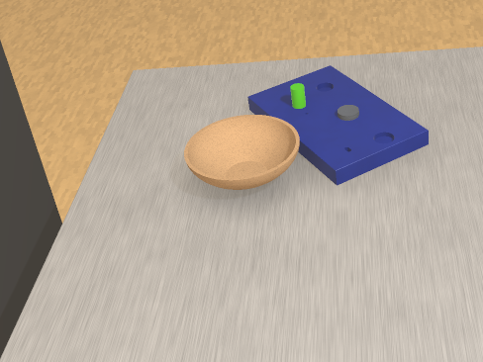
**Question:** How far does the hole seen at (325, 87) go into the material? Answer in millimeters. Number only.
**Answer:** 7

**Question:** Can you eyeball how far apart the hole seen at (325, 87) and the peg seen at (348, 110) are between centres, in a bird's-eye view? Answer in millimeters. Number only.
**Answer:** 81

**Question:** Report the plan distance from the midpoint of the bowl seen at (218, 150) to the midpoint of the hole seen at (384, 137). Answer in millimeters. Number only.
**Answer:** 169

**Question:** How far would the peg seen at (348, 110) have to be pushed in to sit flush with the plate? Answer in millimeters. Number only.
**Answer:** 7

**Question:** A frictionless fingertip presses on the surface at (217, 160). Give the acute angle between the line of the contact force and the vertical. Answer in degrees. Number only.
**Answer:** 35

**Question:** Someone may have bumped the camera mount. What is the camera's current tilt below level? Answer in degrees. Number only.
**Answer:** 36

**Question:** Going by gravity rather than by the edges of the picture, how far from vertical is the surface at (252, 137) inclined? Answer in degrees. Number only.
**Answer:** 48

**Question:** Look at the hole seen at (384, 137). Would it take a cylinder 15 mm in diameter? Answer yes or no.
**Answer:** yes

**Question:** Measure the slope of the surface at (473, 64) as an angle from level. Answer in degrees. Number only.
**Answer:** 0

